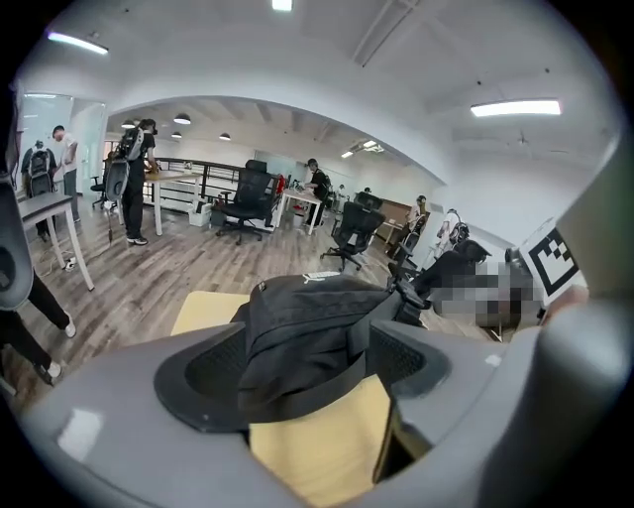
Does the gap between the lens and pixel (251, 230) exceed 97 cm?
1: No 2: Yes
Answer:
2
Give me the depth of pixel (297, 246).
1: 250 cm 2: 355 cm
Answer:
1
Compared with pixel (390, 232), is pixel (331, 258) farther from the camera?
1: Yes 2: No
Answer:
2
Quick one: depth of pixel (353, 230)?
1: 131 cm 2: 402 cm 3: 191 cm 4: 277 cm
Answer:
3
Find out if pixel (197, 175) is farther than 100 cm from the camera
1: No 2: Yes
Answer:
2
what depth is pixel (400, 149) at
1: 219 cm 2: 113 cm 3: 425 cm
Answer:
1
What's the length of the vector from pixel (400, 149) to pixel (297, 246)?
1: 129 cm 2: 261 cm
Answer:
2
